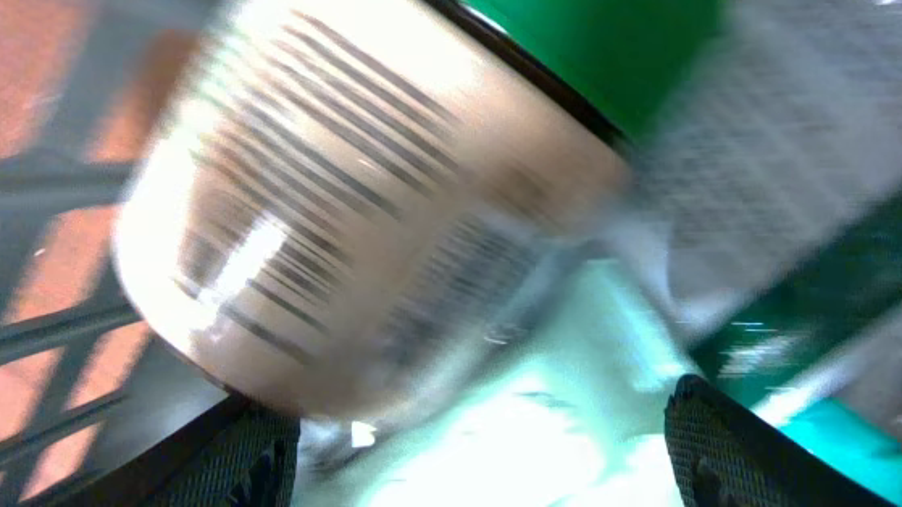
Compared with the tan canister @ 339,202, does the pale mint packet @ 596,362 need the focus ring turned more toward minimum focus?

no

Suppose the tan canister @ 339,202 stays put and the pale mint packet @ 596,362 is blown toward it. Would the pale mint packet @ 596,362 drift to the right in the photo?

no

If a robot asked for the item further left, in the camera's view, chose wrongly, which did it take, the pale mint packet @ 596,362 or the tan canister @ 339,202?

the pale mint packet

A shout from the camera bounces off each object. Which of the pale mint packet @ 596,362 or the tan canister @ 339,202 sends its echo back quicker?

the tan canister

